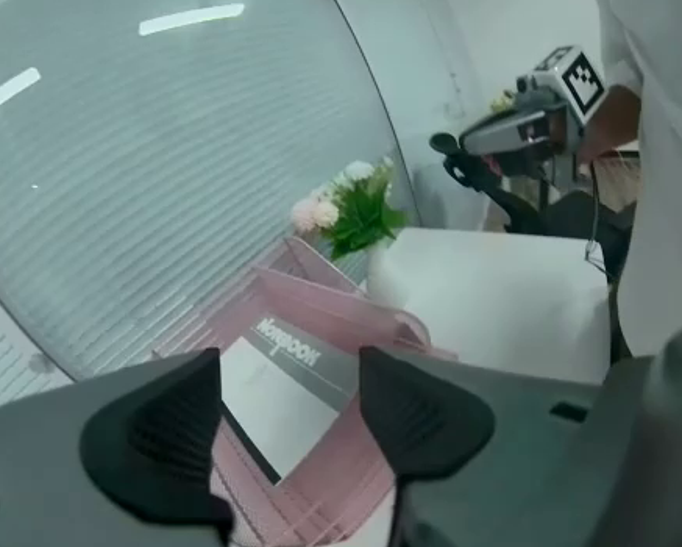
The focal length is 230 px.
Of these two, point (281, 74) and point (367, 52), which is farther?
point (367, 52)

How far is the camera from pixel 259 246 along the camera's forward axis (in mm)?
465

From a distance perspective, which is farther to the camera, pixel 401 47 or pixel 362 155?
pixel 401 47

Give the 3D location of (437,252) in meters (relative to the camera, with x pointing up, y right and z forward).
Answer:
(0.060, 0.299, 0.721)

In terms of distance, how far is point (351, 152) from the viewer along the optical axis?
62.6 centimetres

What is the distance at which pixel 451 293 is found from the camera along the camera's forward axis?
0.588 meters

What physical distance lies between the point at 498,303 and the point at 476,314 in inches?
2.39

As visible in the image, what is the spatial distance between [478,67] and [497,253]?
8.088ft

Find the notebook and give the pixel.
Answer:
[284,382]

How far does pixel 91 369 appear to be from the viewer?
25.9cm

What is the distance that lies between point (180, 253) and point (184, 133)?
0.727 ft

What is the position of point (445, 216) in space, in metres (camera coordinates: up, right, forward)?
(0.295, 0.576, 1.241)

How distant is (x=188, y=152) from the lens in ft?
1.065

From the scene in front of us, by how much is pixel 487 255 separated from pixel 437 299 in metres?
0.215

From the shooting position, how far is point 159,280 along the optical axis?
1.094 feet

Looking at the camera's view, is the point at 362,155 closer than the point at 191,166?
No

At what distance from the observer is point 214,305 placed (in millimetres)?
391

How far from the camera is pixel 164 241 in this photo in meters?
0.328
